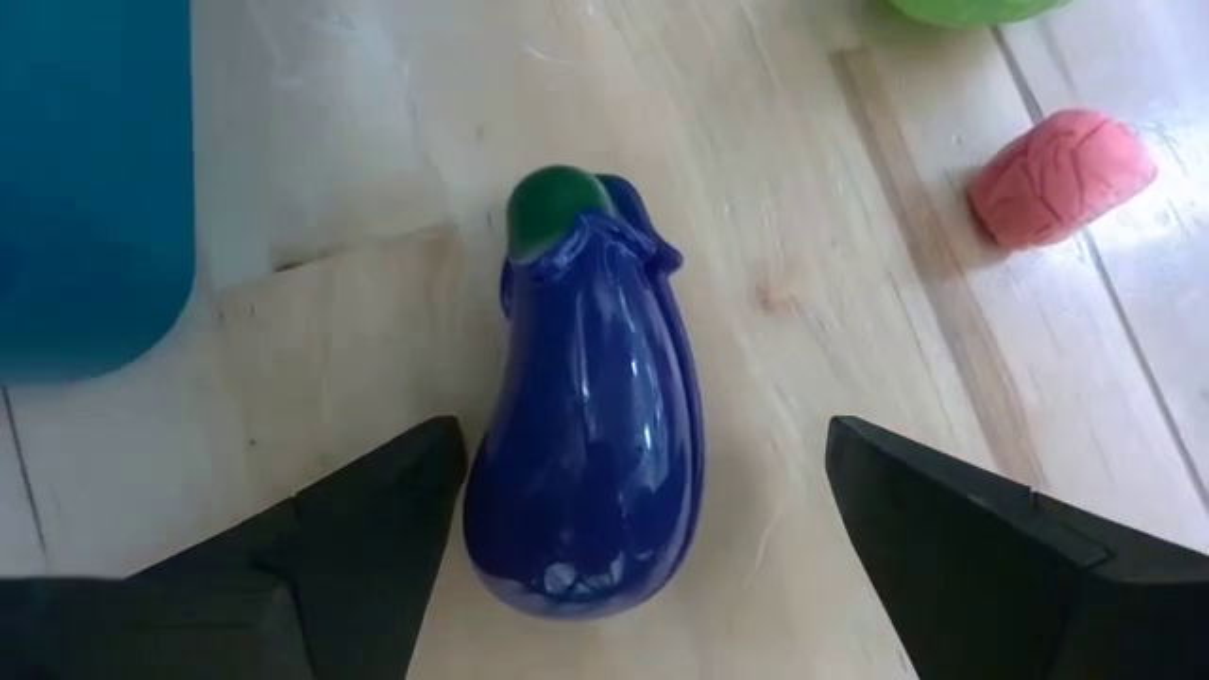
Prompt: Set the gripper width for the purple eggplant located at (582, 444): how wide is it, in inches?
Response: 1.2 in

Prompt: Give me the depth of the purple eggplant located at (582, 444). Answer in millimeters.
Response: 85 mm

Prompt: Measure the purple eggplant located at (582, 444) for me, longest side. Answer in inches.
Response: 2.7 in

